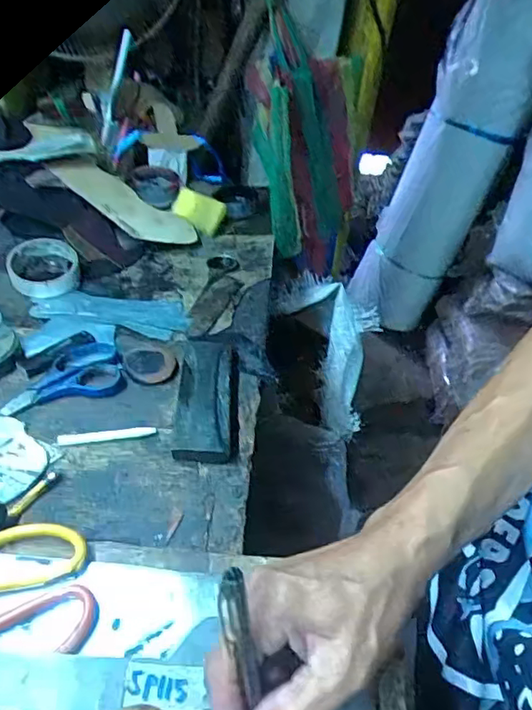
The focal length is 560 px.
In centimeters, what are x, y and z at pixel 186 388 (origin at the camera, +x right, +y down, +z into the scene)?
(-7.8, 3.3, 55.3)

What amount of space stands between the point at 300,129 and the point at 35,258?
45.8 cm

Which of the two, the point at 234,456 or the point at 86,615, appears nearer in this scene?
the point at 86,615

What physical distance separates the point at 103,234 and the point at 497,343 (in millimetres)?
1262

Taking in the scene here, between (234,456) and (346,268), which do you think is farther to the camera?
(346,268)

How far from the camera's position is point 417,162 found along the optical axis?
176.9 cm

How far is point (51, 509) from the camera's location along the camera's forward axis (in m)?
0.452

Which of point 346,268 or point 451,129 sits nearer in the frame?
point 451,129

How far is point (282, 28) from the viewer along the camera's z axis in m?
0.793

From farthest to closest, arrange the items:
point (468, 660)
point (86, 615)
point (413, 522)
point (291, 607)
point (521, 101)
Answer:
1. point (521, 101)
2. point (468, 660)
3. point (86, 615)
4. point (413, 522)
5. point (291, 607)

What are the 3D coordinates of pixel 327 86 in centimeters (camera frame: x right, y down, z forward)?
(9.9, -43.3, 91.0)

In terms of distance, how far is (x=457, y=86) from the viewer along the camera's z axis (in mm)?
1673

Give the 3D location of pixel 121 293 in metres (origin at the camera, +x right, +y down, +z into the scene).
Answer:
(-0.185, -0.078, 0.723)

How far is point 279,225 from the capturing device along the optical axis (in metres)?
0.842

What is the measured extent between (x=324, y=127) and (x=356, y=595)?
0.830 metres

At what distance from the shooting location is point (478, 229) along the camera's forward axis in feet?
6.196

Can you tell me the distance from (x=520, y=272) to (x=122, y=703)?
160.9 centimetres

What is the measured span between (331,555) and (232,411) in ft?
0.804

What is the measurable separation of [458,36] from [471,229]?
1.895 feet

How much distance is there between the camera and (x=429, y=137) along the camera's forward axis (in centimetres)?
171.6

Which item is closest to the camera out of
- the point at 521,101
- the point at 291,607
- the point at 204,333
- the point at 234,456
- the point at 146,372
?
the point at 291,607

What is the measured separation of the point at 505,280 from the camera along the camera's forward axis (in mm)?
1647

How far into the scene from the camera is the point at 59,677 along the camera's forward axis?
328 mm
